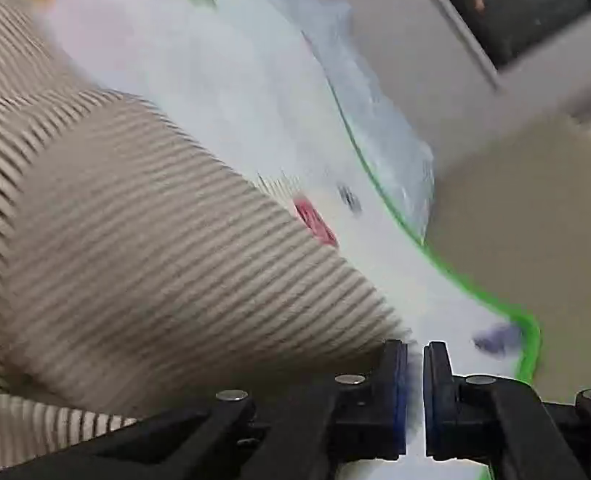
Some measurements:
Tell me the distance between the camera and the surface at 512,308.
Roughly 18.3 inches from the viewpoint.
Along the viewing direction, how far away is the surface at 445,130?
Approximately 76.5 inches.
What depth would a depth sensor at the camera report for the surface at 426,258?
22.2 inches from the camera.
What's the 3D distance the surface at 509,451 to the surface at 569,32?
About 80.3 inches.
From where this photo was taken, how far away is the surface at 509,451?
Roughly 2.6 inches.
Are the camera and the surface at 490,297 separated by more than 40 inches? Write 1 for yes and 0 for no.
0
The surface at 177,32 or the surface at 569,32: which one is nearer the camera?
The closer one is the surface at 177,32.
